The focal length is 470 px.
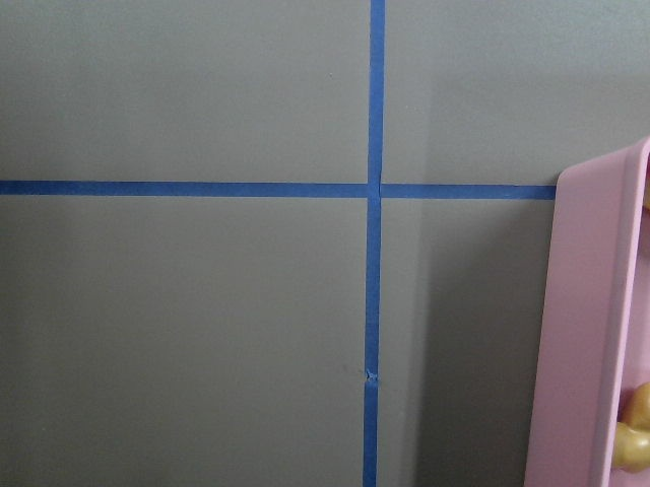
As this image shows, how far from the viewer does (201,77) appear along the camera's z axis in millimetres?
319

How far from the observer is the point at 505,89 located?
0.32 m

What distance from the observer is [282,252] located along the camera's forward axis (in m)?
0.33

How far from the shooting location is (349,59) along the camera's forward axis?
12.55 inches

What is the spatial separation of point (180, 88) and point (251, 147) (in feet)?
0.20

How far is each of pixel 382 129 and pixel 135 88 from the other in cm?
16.9

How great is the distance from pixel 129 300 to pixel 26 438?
128 millimetres

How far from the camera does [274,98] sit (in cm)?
32.1

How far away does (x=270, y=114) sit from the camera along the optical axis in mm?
321

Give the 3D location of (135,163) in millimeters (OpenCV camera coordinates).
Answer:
(-130, -56, 323)

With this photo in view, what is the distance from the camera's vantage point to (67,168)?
12.71 inches

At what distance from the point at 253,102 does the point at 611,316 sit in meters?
0.25

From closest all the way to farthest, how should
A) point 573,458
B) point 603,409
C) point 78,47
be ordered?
1. point 603,409
2. point 573,458
3. point 78,47

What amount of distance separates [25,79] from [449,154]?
0.29 meters

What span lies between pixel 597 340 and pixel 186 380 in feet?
0.86

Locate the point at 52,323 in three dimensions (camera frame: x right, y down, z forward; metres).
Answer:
(-0.192, 0.054, 0.332)

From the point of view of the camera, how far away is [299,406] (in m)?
0.34

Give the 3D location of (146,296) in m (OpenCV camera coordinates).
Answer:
(-0.125, 0.035, 0.331)

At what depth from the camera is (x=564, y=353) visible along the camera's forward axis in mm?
295

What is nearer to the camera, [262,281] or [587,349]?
[587,349]

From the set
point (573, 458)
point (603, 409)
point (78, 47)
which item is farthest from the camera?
point (78, 47)

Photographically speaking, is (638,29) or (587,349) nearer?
(587,349)

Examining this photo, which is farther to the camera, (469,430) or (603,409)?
(469,430)
